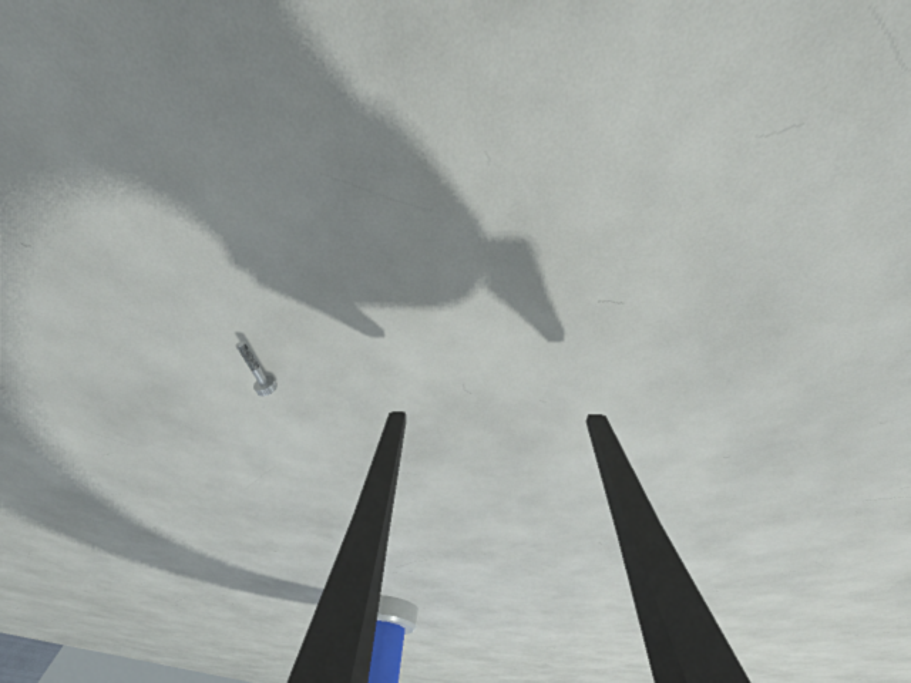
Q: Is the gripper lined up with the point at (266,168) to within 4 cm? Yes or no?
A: No.
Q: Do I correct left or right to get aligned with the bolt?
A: Left.
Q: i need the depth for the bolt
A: 16 cm.
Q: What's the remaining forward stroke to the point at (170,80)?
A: 3 cm.
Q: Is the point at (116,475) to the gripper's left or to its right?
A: Left.
